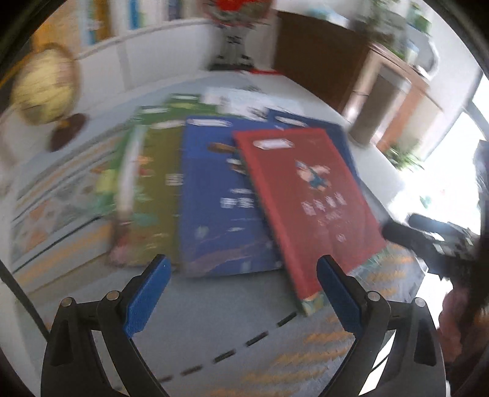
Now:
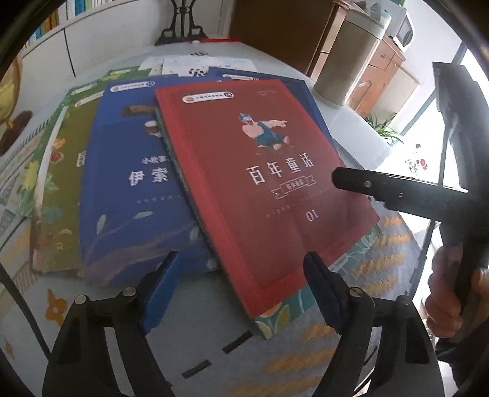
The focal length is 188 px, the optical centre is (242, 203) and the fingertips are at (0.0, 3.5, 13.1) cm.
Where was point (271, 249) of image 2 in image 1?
[315, 258]
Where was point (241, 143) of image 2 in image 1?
[298, 184]
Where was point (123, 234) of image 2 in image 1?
[218, 241]
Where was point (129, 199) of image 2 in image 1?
[221, 217]
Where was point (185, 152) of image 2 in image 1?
[264, 189]
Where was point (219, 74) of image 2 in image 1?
[274, 116]
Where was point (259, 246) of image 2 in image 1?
[308, 256]
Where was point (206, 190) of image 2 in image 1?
[277, 217]
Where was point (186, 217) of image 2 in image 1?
[263, 233]
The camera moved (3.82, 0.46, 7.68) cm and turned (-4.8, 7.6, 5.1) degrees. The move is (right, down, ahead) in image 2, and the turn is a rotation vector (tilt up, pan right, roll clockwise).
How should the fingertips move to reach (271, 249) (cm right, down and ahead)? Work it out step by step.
In image 1: (315, 258)
Lens distortion: too large to triangulate
Depth by eye ~ 12.9 cm
Right of the camera ~ 2.1 cm
Down from the camera ~ 3.3 cm
From the fingertips = (right, down, depth) - fingertips = (2.1, 3.3, 12.9) - (0.0, 3.5, 13.1) = (2.1, -0.2, -0.2) cm
Between the fingers? maybe
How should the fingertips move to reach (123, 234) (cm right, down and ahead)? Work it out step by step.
In image 1: (218, 241)
Lens distortion: too large to triangulate
Depth by eye ~ 11.3 cm
Right of the camera ~ -8.5 cm
Down from the camera ~ 2.2 cm
From the fingertips = (right, down, depth) - fingertips = (-8.5, 2.2, 11.3) - (0.0, 3.5, 13.1) = (-8.5, -1.3, -1.8) cm
Between the fingers? no
